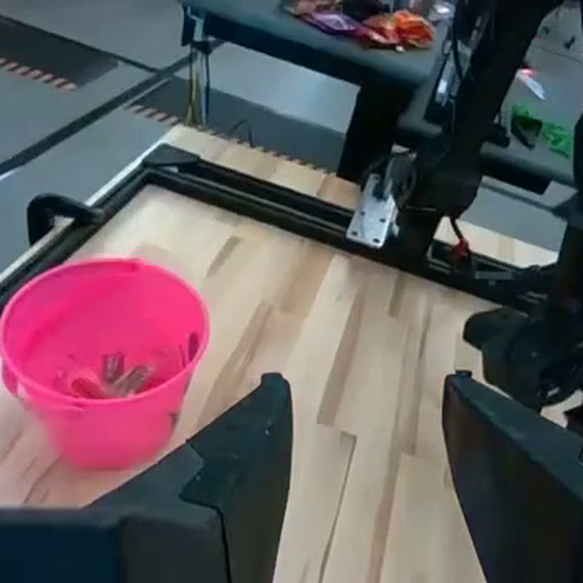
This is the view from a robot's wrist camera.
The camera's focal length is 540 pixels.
[INFO] remaining stroke from fingertips to the pink bucket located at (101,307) (millimetres): 334
[INFO] end effector lateral offset to the pink bucket (millimetres; use signs: + is right): -200
